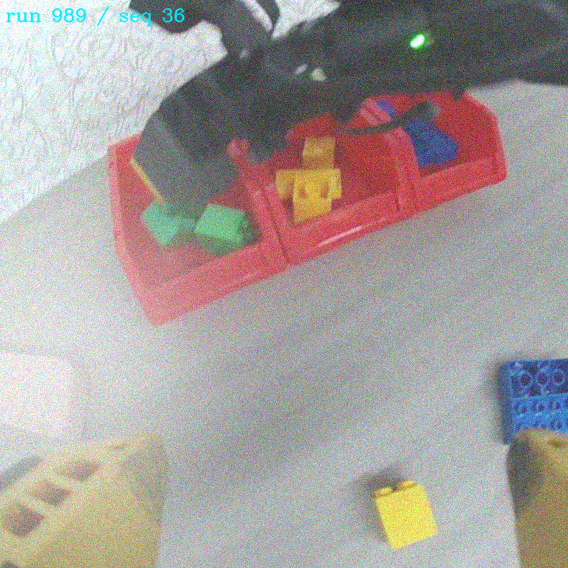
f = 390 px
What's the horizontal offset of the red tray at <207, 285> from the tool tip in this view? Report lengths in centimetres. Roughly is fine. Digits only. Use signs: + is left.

+9

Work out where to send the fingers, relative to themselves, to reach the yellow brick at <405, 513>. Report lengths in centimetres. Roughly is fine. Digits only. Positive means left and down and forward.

[-5, +15, +6]

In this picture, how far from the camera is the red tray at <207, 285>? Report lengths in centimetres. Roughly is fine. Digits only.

29

